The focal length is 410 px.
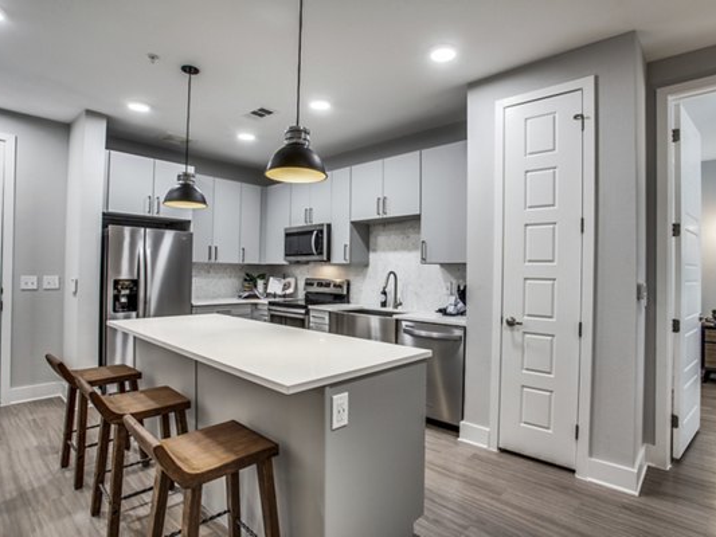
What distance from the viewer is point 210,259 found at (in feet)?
16.5

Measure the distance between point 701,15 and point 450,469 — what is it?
9.92 ft

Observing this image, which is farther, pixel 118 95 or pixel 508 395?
pixel 118 95

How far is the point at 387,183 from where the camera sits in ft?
13.6

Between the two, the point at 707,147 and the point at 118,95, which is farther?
the point at 707,147

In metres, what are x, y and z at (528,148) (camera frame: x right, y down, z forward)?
(1.17, -0.82, 2.75)

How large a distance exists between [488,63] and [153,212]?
3.53m

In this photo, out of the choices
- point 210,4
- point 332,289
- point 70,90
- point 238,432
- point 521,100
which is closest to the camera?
point 238,432

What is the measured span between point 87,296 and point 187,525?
3.19 m

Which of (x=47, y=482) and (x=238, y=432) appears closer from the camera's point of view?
(x=238, y=432)

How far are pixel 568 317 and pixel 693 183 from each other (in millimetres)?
1731

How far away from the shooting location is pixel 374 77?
3.03 m

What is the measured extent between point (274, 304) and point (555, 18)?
3.86 m

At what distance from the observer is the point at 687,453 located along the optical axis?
291 cm

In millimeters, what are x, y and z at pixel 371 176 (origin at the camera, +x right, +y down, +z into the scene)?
(146, -974, 4306)

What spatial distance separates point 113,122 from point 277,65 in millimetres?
2219

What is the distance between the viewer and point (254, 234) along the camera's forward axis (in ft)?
18.2

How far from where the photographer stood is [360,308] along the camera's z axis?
448 cm

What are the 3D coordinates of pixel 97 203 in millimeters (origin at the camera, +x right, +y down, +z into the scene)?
(-2461, -616, 3916)

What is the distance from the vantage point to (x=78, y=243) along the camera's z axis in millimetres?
3851

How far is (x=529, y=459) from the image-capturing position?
274 cm

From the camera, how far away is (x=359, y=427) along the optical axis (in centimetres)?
165

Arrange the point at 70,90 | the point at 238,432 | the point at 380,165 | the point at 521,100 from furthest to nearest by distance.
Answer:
the point at 380,165 → the point at 70,90 → the point at 521,100 → the point at 238,432
